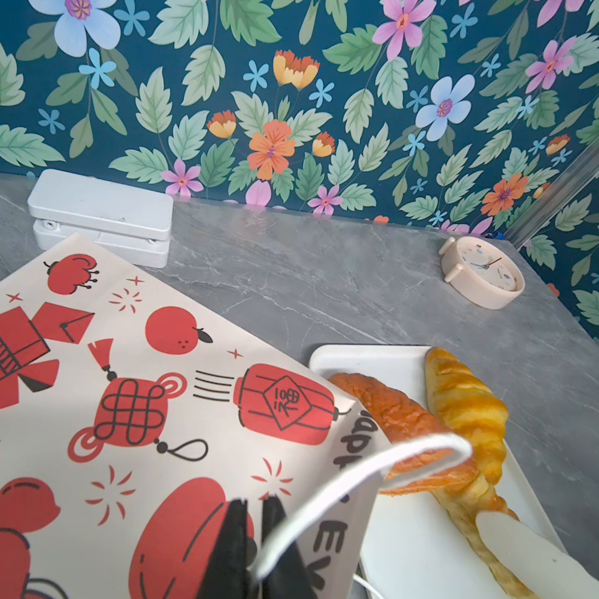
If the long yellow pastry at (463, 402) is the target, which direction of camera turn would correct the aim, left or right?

Right

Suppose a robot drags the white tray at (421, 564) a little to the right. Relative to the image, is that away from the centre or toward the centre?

Away from the centre

